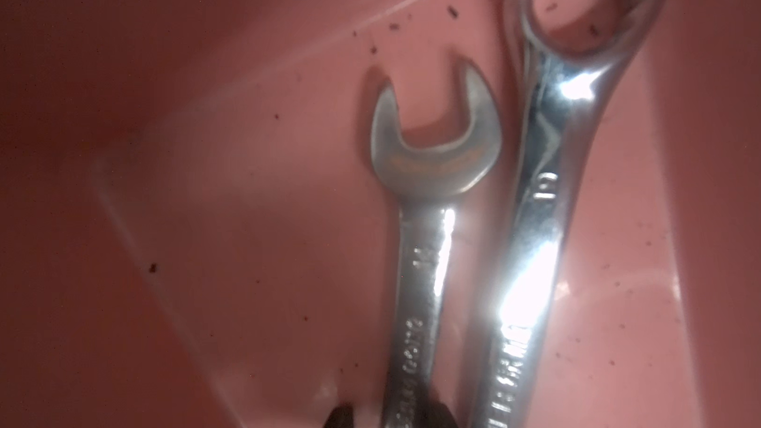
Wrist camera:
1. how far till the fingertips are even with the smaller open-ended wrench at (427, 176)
around 0.9 cm
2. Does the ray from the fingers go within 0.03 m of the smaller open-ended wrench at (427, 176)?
nope
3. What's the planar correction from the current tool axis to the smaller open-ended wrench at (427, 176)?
0.8 cm to the right / 6.5 cm up
